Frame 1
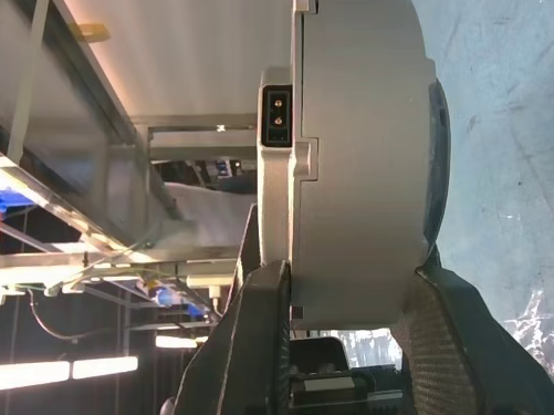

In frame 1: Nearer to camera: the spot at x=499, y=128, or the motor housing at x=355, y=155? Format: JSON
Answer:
{"result": "motor housing at x=355, y=155"}
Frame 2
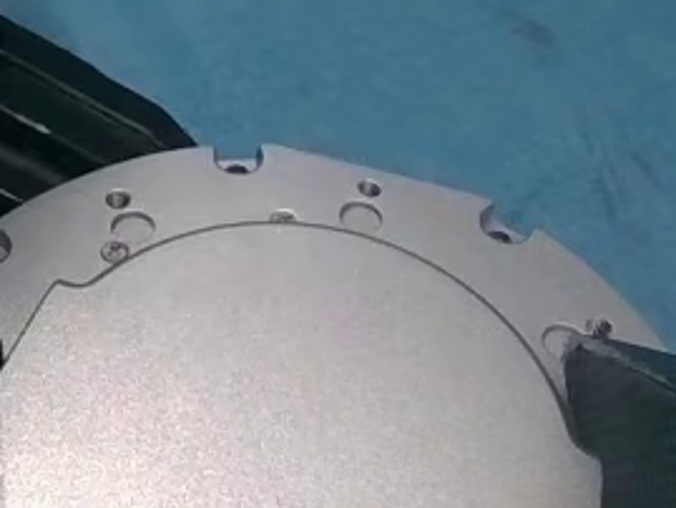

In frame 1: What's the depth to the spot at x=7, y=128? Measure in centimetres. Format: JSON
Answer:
{"result_cm": 44.7}
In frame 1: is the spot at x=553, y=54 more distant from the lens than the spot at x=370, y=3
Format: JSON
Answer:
{"result": true}
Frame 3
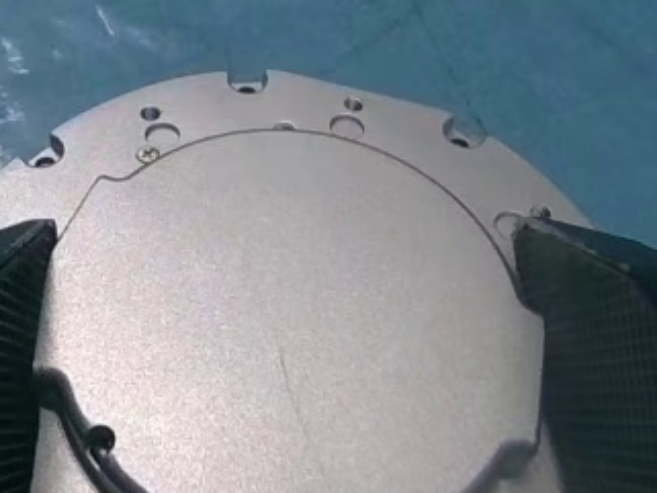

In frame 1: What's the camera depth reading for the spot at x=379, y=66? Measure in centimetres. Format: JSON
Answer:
{"result_cm": 8.7}
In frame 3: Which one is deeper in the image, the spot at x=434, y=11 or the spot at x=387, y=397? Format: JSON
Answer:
{"result": "spot at x=434, y=11"}
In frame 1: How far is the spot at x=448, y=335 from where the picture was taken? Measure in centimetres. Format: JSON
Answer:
{"result_cm": 6.8}
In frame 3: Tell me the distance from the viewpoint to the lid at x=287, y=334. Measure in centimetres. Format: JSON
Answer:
{"result_cm": 9.8}
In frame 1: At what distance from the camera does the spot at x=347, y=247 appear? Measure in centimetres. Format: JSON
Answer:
{"result_cm": 8.4}
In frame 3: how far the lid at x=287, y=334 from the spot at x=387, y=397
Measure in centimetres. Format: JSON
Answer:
{"result_cm": 1.3}
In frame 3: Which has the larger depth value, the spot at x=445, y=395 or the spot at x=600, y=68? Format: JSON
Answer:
{"result": "spot at x=600, y=68"}
